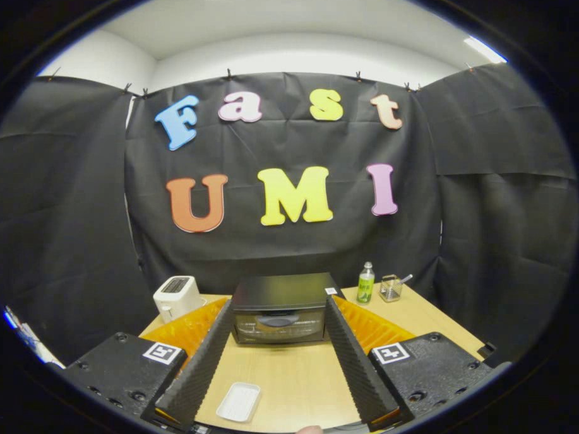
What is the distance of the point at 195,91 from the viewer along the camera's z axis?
89.3cm

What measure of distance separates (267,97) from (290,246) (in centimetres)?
94.1

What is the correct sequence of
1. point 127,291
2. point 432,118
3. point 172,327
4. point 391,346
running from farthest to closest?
point 432,118
point 127,291
point 172,327
point 391,346

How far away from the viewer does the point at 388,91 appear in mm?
985

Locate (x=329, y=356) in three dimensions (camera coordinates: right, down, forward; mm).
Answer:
(121, 456, 436)

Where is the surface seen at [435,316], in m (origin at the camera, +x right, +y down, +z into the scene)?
(0.552, 0.421, 0.512)

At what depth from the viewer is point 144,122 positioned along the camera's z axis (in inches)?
34.20

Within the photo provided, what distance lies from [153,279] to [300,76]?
5.442 feet

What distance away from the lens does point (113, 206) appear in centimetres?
77.4

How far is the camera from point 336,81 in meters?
0.967

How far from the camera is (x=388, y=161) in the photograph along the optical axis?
1.000m

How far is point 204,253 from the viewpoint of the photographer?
939mm

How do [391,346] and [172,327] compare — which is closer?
[391,346]

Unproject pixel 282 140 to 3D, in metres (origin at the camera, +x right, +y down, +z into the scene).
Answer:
(-0.032, -0.446, 0.964)

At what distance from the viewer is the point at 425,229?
1.021m

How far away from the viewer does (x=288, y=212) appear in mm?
980

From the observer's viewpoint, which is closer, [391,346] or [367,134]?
[391,346]

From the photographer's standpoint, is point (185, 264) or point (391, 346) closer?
point (391, 346)

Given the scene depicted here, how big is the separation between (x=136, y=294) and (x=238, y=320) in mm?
805

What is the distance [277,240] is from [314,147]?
1.860ft

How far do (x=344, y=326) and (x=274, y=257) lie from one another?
2.919 ft

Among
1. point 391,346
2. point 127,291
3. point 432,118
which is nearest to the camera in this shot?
point 391,346

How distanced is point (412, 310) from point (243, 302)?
64.0 cm
